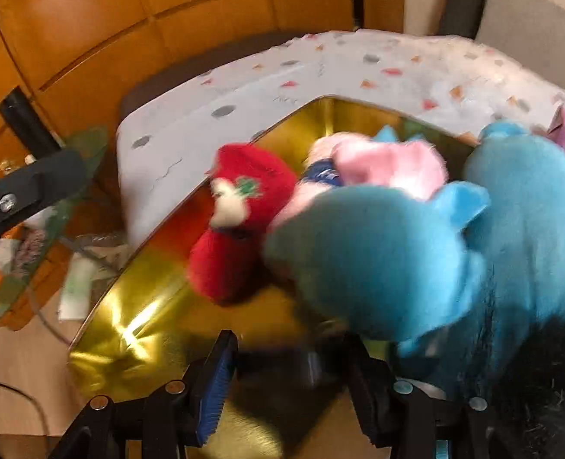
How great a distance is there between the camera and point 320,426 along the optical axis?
0.363 feet

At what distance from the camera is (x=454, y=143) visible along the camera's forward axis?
0.160 metres

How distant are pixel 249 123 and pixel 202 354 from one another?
25.1 centimetres

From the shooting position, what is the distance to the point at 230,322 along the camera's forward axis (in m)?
0.155

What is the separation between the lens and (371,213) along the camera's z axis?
86 millimetres

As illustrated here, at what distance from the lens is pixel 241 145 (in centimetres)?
14.3

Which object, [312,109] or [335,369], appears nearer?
[335,369]

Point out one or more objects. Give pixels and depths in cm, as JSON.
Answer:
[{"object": "blue plush toy", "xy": [467, 266], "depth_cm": 7.8}, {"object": "gold tray", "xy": [143, 310], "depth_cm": 15.3}]

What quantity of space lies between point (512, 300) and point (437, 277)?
38 mm

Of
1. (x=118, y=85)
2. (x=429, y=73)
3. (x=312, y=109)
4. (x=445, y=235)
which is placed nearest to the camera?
(x=445, y=235)

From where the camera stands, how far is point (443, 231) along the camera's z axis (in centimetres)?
8.3

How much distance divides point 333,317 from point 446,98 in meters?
0.345

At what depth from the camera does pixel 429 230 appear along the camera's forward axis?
82 millimetres

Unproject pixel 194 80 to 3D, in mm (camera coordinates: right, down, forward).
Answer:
(-170, -298, 443)

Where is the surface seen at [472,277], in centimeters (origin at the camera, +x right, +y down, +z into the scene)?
(6.7, 1.5, 7.6)

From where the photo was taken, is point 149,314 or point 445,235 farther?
point 149,314

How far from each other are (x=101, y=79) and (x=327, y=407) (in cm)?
86.7

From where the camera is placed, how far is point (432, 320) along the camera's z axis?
0.253 ft
